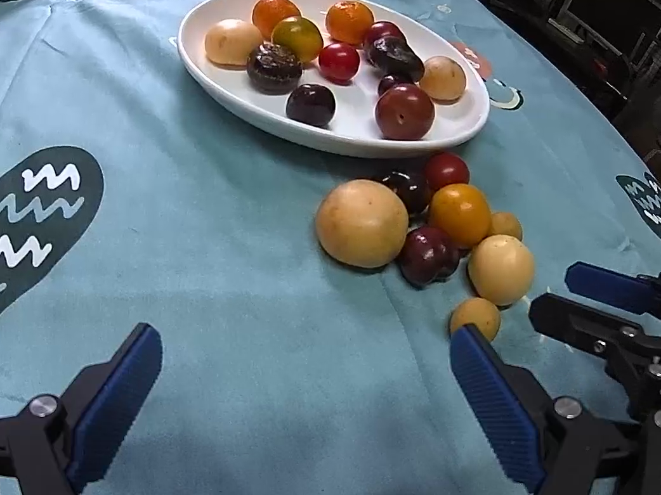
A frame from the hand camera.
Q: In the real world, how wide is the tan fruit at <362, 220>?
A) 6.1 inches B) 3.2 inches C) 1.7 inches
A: C
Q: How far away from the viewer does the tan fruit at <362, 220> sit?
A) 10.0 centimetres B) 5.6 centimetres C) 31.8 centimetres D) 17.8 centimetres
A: D
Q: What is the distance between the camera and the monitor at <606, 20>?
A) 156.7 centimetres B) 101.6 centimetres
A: B
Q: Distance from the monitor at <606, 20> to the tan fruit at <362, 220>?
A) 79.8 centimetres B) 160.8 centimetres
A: B
